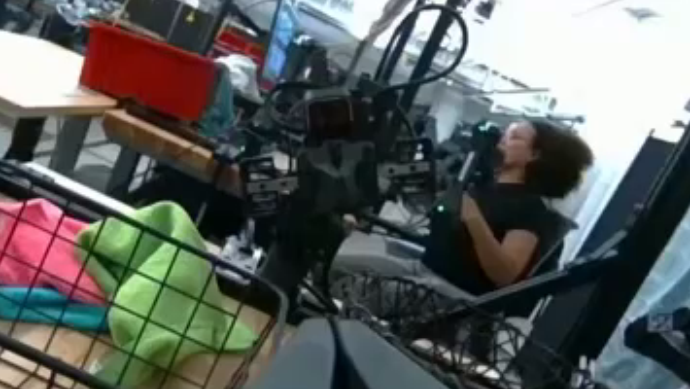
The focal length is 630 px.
Between the spot at pixel x=34, y=275 and the spot at pixel x=115, y=70, the nearer to the camera turns out to be the spot at pixel x=34, y=275.
The scene depth at the spot at pixel x=69, y=347 is 47.7 cm.
The estimated depth of the spot at pixel x=294, y=343 from the camera is 9.1 cm.
